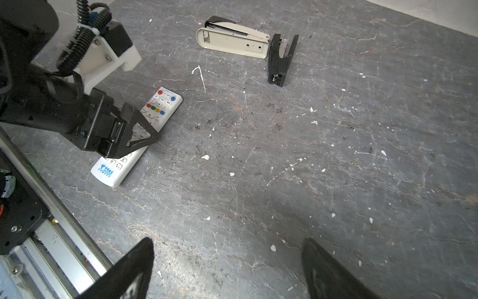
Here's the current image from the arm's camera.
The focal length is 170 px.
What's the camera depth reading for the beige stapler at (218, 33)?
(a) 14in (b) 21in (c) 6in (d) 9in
a
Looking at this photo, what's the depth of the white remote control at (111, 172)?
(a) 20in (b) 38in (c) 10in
c
